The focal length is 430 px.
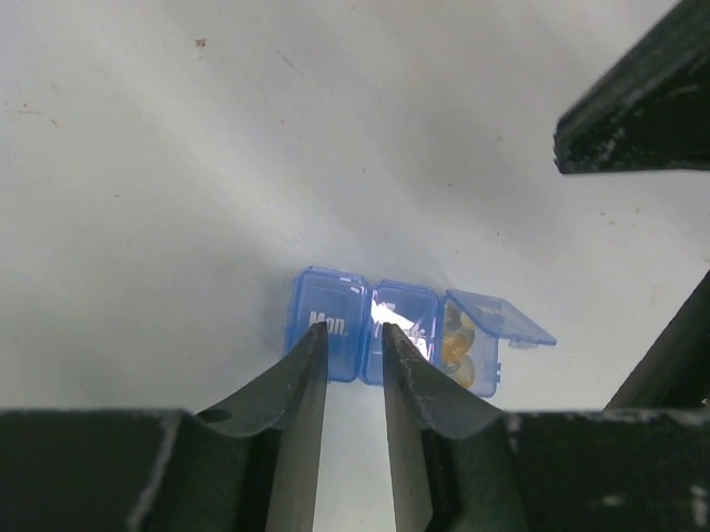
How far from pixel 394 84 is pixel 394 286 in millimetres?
101

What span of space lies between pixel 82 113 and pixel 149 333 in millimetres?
88

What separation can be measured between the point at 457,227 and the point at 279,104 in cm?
9.7

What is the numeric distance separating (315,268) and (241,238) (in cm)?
3.6

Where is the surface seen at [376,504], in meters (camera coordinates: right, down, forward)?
(0.007, 0.093, 0.171)

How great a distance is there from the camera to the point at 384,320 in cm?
16.1

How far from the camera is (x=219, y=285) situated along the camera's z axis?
16.7cm

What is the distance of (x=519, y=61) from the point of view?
22.7 centimetres

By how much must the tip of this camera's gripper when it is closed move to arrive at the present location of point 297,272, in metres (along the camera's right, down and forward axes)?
(-0.023, -0.017, 0.027)

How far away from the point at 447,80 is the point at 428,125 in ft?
0.092

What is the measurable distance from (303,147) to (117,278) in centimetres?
9.0

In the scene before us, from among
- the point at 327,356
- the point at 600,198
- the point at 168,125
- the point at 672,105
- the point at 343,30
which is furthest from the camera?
the point at 600,198

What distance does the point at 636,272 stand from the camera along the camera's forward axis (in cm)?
22.8

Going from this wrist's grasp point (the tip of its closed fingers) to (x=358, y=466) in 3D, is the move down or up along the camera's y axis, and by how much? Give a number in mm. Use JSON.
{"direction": "down", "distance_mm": 60}

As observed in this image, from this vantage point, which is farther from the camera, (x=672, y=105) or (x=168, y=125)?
(x=168, y=125)

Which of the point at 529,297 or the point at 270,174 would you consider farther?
the point at 529,297

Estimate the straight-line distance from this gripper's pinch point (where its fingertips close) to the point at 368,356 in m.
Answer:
0.017

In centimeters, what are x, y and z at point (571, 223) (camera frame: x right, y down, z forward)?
(10.9, -2.4, 22.0)

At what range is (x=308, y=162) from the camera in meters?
0.186

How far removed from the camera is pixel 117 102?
16.7cm

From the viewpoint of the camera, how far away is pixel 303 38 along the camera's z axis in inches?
7.64

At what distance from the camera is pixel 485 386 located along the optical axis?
6.78 inches

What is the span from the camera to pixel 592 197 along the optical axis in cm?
22.7

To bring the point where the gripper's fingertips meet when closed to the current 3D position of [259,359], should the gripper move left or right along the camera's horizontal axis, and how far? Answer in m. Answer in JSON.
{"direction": "left", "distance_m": 0.037}

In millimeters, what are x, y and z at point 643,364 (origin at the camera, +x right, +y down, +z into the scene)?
(147, 49, 221)

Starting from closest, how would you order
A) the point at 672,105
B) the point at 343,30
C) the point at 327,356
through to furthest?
the point at 672,105, the point at 327,356, the point at 343,30

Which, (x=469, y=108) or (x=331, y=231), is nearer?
(x=331, y=231)
